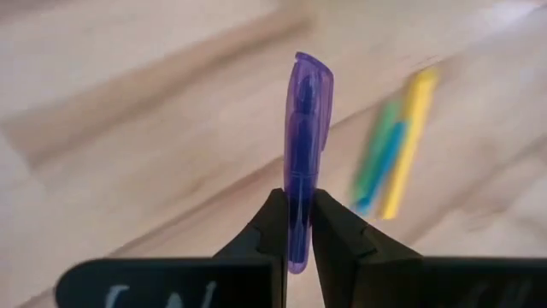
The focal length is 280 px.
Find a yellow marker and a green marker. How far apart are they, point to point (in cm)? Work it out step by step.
Yellow marker: pixel (422, 85), depth ≈ 23.7 cm
Green marker: pixel (388, 119), depth ≈ 23.6 cm
Gap across the image ≈ 4.3 cm
Depth gap = 23.7 - 23.6 = 0.1 cm
Straight-line distance = √(gap across the image² + depth gap²) = √(4.3² + 0.1²) = 4.3 cm
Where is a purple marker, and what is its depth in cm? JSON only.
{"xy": [312, 78], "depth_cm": 8.0}
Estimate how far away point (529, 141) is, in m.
0.31
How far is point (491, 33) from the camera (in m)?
0.27
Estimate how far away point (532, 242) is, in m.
0.34
